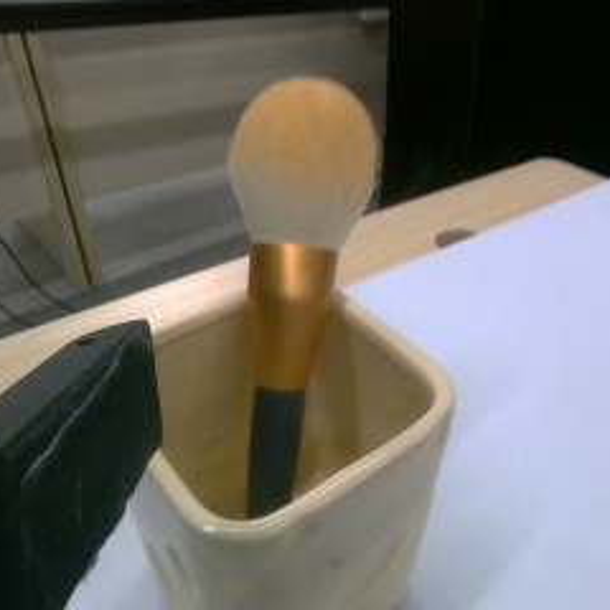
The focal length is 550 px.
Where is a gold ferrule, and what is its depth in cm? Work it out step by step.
Position in the image: (293, 270)
Edge pixels: (283, 390), (294, 246)
Span in pixels = sqrt((294 - 283)^2 + (390 - 246)^2) = 144 px
True span ≈ 4.5 cm
Distance = focal length * true span / span in pixels = 550 * 4.5 / 144 = 17.2 cm
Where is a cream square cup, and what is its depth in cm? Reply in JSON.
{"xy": [321, 555], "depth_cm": 13.5}
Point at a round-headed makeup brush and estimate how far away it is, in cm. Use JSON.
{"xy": [306, 141], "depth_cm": 15.6}
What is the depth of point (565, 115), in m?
1.192
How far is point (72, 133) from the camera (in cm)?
122.0
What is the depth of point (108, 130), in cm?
127.0
